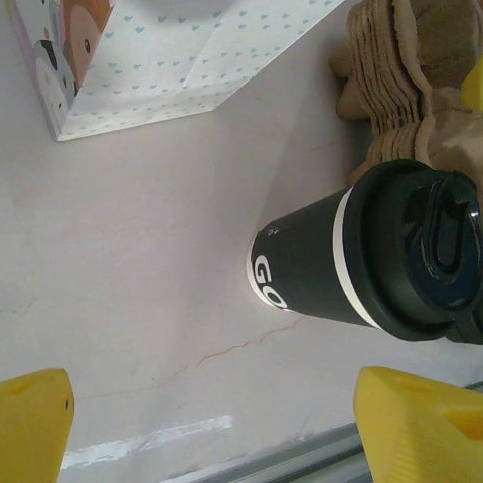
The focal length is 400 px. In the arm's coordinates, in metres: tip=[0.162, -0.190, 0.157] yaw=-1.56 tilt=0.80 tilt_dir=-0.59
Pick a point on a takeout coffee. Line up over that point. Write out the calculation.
Takeout coffee: at (357, 267)
Where the gripper would land: (80, 348)
Gap right in the picture ≈ 0.094 m
Gap up in the picture ≈ 0.038 m
Picture right, in the arm's axes = (cos(yaw), sin(yaw)) = (cos(-1.56), sin(-1.56)) = (0.011, -1.000)
Picture up, in the arm's axes = (-sin(yaw), cos(yaw)) = (1.000, 0.011)
Move = gap right × picture right + gap up × picture up = 0.094 × (0.011, -1.000) + 0.038 × (1.000, 0.011) = (0.039, -0.094) m
Goal = tip + move = (0.162, -0.190) + (0.039, -0.094) = (0.201, -0.284) m
Distance to move = √(0.039² + (-0.094)²) = 0.102 m
Already lined up (within 0.02 m)? 0.102 ≥ 0.02, so no
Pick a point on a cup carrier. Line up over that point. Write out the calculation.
Cup carrier: at (418, 91)
Where the gripper would land: (80, 348)
Gap right in the picture ≈ 0.201 m
Gap up in the picture ≈ 0.169 m
Picture right, in the arm's axes = (cos(yaw), sin(yaw)) = (cos(-1.56), sin(-1.56)) = (0.011, -1.000)
Picture up, in the arm's axes = (-sin(yaw), cos(yaw)) = (1.000, 0.011)
Move = gap right × picture right + gap up × picture up = 0.201 × (0.011, -1.000) + 0.169 × (1.000, 0.011) = (0.171, -0.199) m
Goal = tip + move = (0.162, -0.190) + (0.171, -0.199) = (0.333, -0.389) m
Distance to move = √(0.171² + (-0.199)²) = 0.262 m
Already lined up (within 0.02 m)? 0.262 ≥ 0.02, so no
